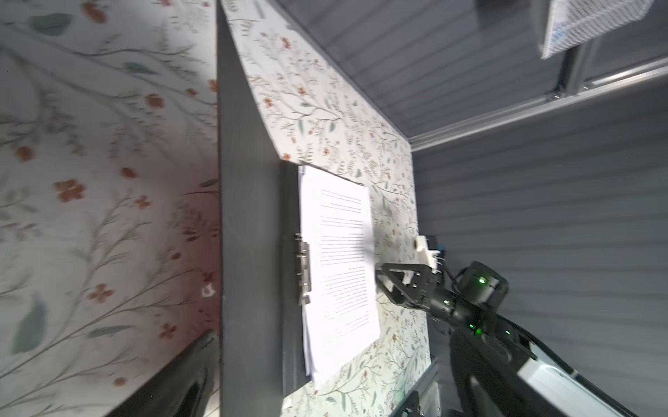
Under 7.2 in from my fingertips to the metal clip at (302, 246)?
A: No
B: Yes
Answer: A: No
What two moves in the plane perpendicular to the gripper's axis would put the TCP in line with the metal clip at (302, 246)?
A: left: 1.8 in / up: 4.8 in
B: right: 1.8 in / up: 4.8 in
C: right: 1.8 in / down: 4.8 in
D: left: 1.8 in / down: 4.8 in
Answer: D: left: 1.8 in / down: 4.8 in
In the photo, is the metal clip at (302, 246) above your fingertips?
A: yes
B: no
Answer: A: yes
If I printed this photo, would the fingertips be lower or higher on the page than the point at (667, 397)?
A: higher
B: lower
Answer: A: higher
